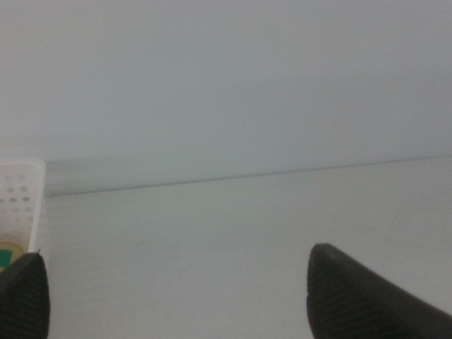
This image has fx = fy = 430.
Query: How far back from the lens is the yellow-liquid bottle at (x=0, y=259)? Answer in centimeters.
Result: The scene depth at the yellow-liquid bottle at (x=0, y=259) is 50.4 cm.
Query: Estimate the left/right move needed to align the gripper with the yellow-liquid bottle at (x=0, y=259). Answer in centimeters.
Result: For the fingers to line up with the yellow-liquid bottle at (x=0, y=259), the hand should shift 19.7 cm to the left.
